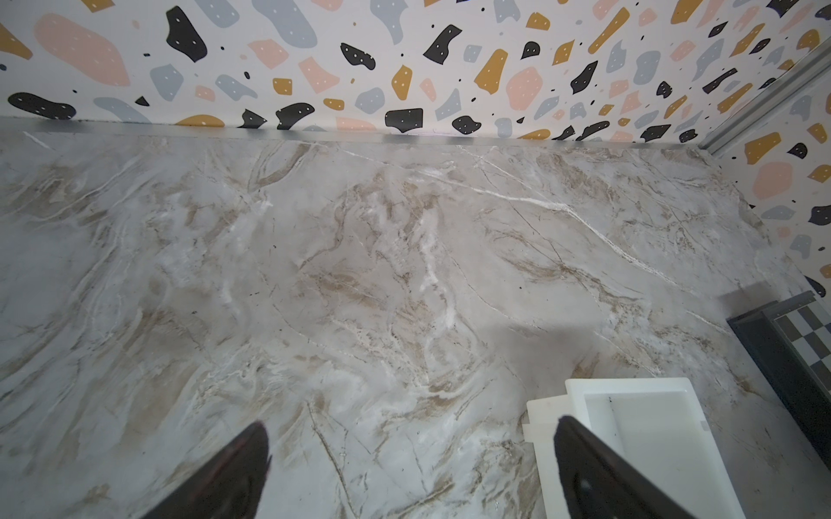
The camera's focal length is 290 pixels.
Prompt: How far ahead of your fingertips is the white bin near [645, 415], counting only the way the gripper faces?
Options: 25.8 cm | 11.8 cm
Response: 11.8 cm

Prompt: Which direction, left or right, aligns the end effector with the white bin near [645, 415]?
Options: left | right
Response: right

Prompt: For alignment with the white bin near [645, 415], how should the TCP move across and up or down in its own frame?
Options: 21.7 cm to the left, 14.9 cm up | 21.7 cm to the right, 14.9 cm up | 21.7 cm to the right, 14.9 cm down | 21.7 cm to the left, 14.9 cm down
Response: 21.7 cm to the right, 14.9 cm down

